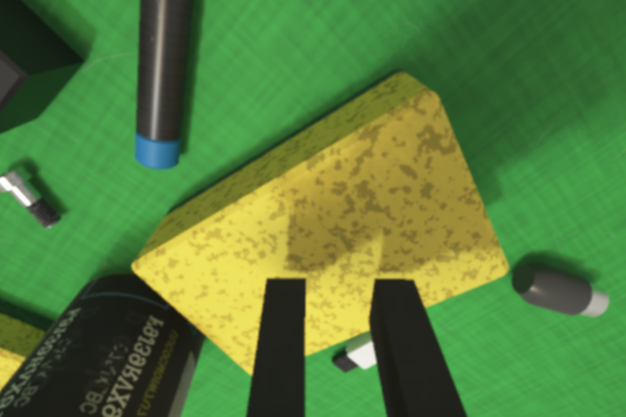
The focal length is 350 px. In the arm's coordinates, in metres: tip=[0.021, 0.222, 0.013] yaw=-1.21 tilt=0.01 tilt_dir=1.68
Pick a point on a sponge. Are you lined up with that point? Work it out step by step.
Sponge: pixel (330, 222)
Going straight down, the gripper lands at: (334, 262)
Offset right in the image: about -0.002 m
Offset up in the image: about 0.015 m
Image right, in the arm's axes = (cos(yaw), sin(yaw)) = (cos(-1.21), sin(-1.21)) = (0.353, -0.936)
Image up, in the arm's axes = (-sin(yaw), cos(yaw)) = (0.936, 0.353)
Move = offset right * image right + offset up * image up = -0.002 * (0.353, -0.936) + 0.015 * (0.936, 0.353) = (0.013, 0.007) m
Target = tip + move = (0.021, 0.222) + (0.013, 0.007) = (0.034, 0.229) m
Length of the move = sqrt(0.013^2 + 0.007^2) = 0.015 m
Lined up (within 0.02 m)? 0.015 < 0.02, so yes
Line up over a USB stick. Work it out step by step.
USB stick: pixel (356, 354)
Going straight down, the gripper lands at: (334, 262)
Offset right in the image: about 0.018 m
Offset up in the image: about -0.086 m
Image right, in the arm's axes = (cos(yaw), sin(yaw)) = (cos(-1.21), sin(-1.21)) = (0.353, -0.936)
Image up, in the arm's axes = (-sin(yaw), cos(yaw)) = (0.936, 0.353)
Move = offset right * image right + offset up * image up = 0.018 * (0.353, -0.936) + (-0.086) * (0.936, 0.353) = (-0.074, -0.047) m
Target = tip + move = (0.021, 0.222) + (-0.074, -0.047) = (-0.053, 0.175) m
Length of the move = sqrt((-0.074)^2 + (-0.047)^2) = 0.088 m
Already lined up (within 0.02 m)? 0.088 >= 0.02, so no
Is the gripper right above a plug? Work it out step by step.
Plug: pixel (559, 290)
Going straight down, the gripper lands at: (334, 262)
Offset right in the image: about 0.099 m
Offset up in the image: about -0.030 m
Image right, in the arm's axes = (cos(yaw), sin(yaw)) = (cos(-1.21), sin(-1.21)) = (0.353, -0.936)
Image up, in the arm's axes = (-sin(yaw), cos(yaw)) = (0.936, 0.353)
Move = offset right * image right + offset up * image up = 0.099 * (0.353, -0.936) + (-0.030) * (0.936, 0.353) = (0.007, -0.103) m
Target = tip + move = (0.021, 0.222) + (0.007, -0.103) = (0.028, 0.119) m
Length of the move = sqrt(0.007^2 + (-0.103)^2) = 0.103 m
Lined up (within 0.02 m)? 0.103 >= 0.02, so no
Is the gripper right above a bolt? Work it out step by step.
Bolt: pixel (26, 195)
Going straight down, the gripper lands at: (334, 262)
Offset right in the image: about -0.119 m
Offset up in the image: about 0.007 m
Image right, in the arm's axes = (cos(yaw), sin(yaw)) = (cos(-1.21), sin(-1.21)) = (0.353, -0.936)
Image up, in the arm's axes = (-sin(yaw), cos(yaw)) = (0.936, 0.353)
Move = offset right * image right + offset up * image up = -0.119 * (0.353, -0.936) + 0.007 * (0.936, 0.353) = (-0.035, 0.114) m
Target = tip + move = (0.021, 0.222) + (-0.035, 0.114) = (-0.014, 0.336) m
Length of the move = sqrt((-0.035)^2 + 0.114^2) = 0.119 m
Lined up (within 0.02 m)? 0.119 >= 0.02, so no
